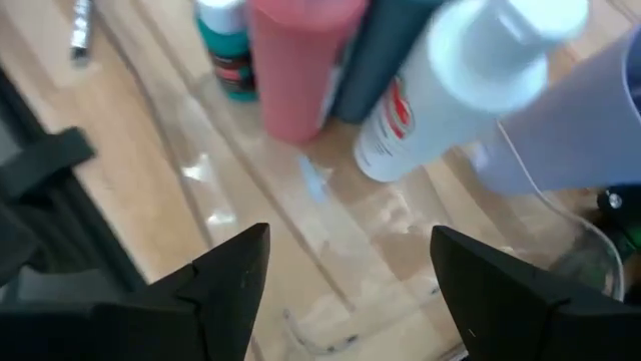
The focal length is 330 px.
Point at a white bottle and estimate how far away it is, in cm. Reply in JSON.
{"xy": [471, 78], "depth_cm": 11.7}
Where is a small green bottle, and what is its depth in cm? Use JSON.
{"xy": [221, 20], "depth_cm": 16.1}
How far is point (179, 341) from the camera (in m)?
0.052
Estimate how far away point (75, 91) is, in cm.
23.9
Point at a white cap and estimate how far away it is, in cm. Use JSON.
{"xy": [519, 28], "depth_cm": 9.6}
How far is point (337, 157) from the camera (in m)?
0.253
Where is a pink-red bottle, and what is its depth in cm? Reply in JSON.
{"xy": [301, 29], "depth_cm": 11.9}
